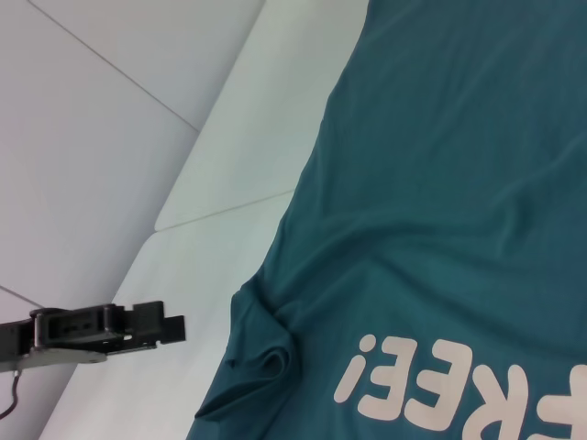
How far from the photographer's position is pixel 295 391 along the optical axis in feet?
1.338

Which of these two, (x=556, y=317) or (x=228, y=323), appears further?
(x=228, y=323)

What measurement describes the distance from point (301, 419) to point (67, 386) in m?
0.519

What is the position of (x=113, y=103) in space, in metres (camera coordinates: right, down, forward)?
(-0.292, -0.189, 0.883)

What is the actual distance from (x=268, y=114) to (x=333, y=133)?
8.65 inches

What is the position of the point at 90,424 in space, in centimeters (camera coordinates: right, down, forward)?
(-24.2, 23.5, 65.3)

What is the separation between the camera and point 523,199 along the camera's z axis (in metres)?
0.349

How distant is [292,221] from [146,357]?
0.246 m

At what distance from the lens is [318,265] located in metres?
0.463

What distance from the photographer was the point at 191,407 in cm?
50.8

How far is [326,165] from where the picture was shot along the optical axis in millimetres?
547

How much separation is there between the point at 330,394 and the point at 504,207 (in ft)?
0.557

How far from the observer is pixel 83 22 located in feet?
2.828

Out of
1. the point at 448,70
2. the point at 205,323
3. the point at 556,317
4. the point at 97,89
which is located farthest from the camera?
the point at 97,89

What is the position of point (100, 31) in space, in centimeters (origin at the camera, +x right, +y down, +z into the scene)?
(-31.0, -30.0, 87.9)

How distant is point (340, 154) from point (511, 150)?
193 mm

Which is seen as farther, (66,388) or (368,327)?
(66,388)

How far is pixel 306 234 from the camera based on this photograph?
510 mm

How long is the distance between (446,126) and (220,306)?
0.285 meters

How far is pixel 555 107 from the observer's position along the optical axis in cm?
37.1

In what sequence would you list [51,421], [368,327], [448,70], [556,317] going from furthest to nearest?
[51,421], [448,70], [368,327], [556,317]

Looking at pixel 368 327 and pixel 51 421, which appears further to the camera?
pixel 51 421

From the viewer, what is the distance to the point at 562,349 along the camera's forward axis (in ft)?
0.917
